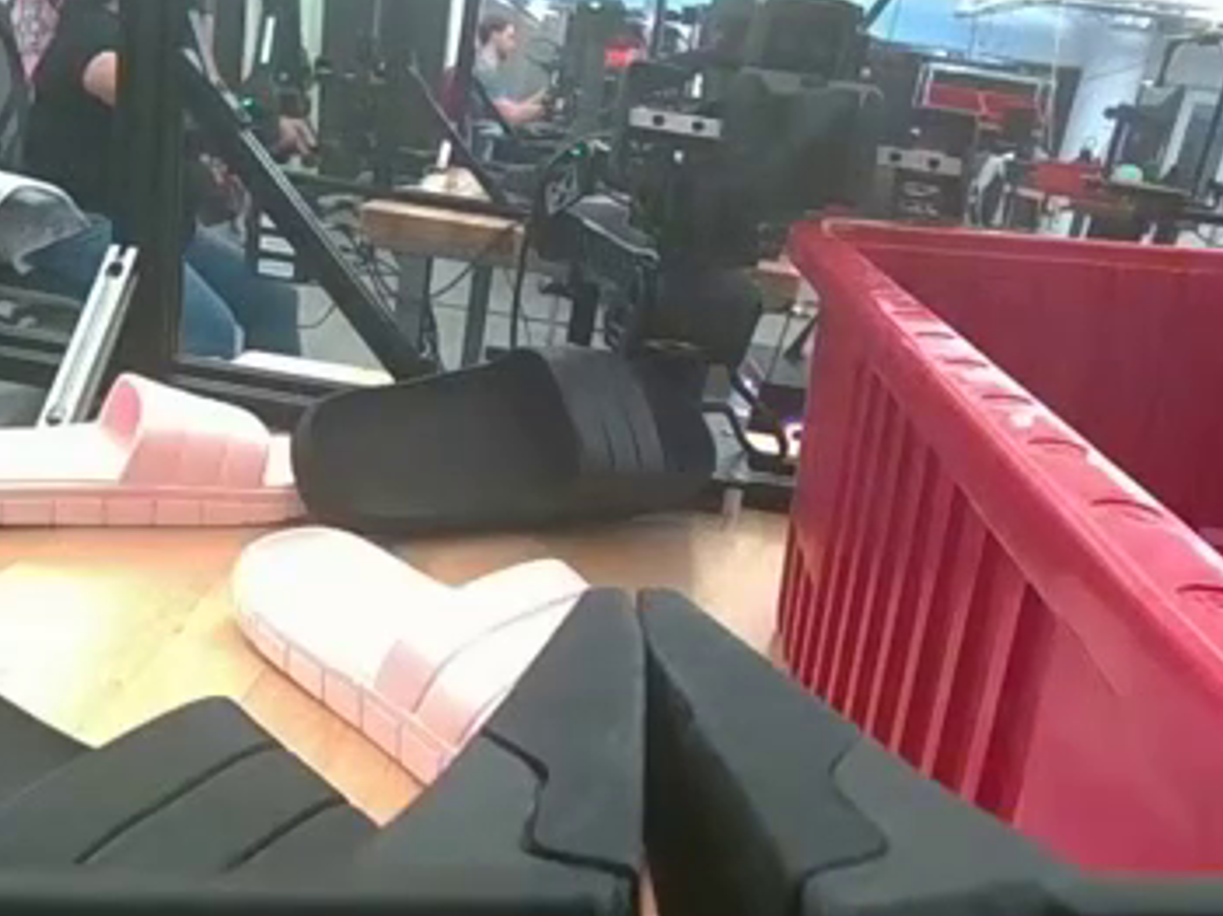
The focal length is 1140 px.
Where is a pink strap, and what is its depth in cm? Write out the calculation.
Location: (197, 438)
Edges: (99, 418), (263, 468)
Span in pixels = sqrt((263 - 99)**2 + (468 - 418)**2) = 171 px
True span ~ 9.5 cm
Depth = focal length * true span / span in pixels = 1140 * 9.5 / 171 = 63.3 cm
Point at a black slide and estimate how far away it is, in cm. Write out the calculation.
Location: (557, 435)
Edges: (493, 361), (513, 524)
Span in pixels = sqrt((513 - 493)**2 + (524 - 361)**2) = 164 px
True span ~ 9.4 cm
Depth = focal length * true span / span in pixels = 1140 * 9.4 / 164 = 65.3 cm
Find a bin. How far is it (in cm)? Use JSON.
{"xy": [1207, 592], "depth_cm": 13.7}
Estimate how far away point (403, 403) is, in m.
0.634
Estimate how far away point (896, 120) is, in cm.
58.5
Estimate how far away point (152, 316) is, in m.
0.775
